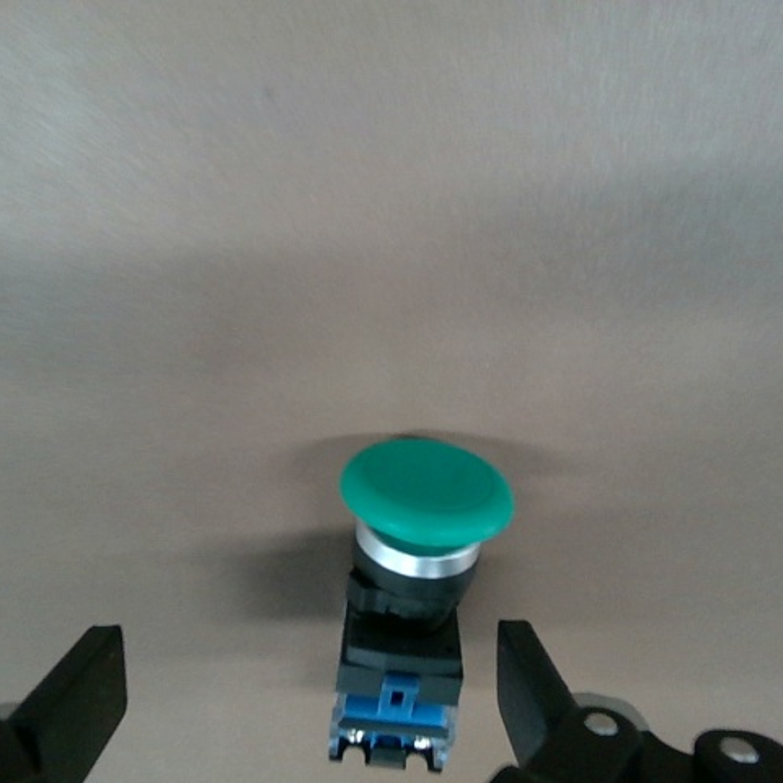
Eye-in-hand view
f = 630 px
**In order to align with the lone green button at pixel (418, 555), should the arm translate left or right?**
Right!

